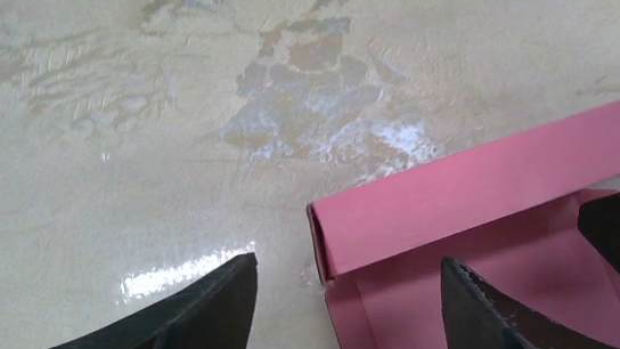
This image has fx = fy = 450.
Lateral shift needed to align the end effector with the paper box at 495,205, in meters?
right 0.047 m
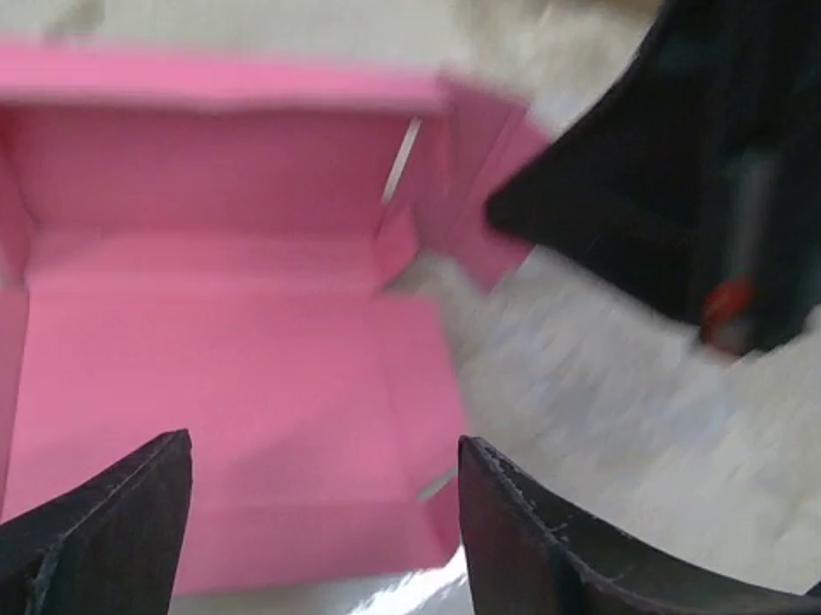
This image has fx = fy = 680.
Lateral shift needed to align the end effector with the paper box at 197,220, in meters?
left 0.046 m
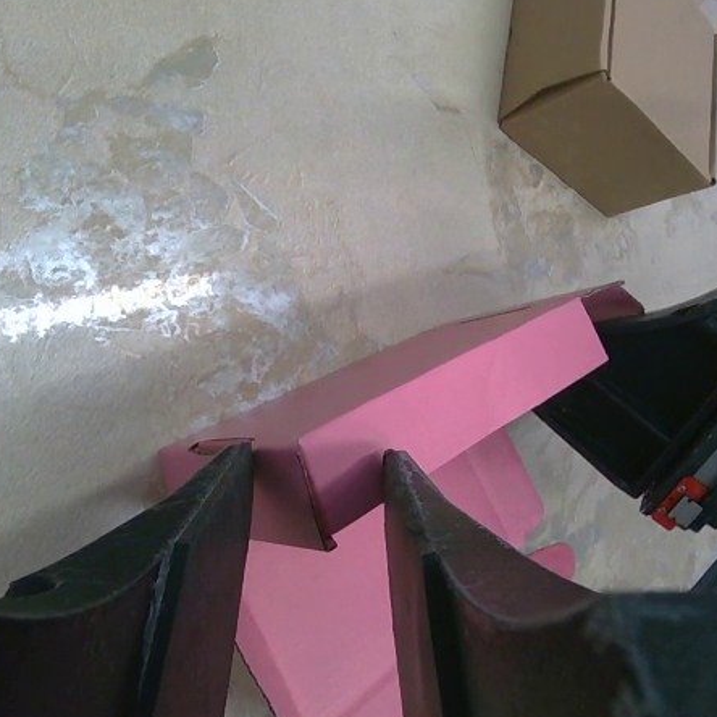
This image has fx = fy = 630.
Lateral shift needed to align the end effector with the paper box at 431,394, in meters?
right 0.029 m
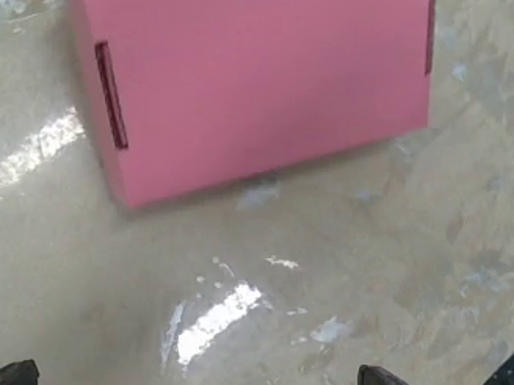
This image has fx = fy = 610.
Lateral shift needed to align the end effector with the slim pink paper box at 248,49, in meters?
right 0.015 m
